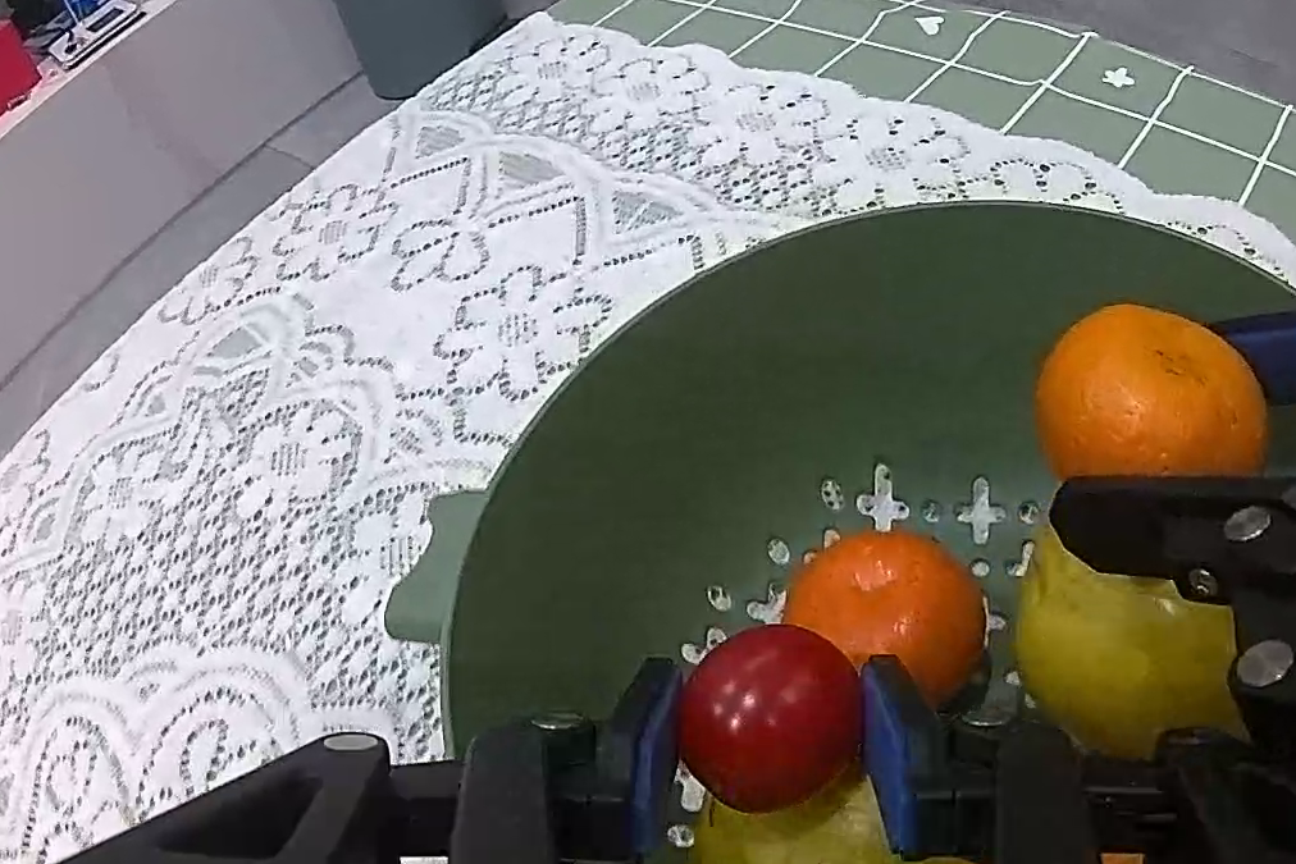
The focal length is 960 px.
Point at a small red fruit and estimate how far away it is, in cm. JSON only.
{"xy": [771, 716], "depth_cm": 13.7}
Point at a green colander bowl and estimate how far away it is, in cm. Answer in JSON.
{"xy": [726, 368], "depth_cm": 22.4}
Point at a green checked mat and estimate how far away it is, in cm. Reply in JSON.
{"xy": [1034, 73], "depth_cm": 39.3}
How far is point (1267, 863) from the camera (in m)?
0.067
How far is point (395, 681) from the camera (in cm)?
25.6
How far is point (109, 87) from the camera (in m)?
1.069
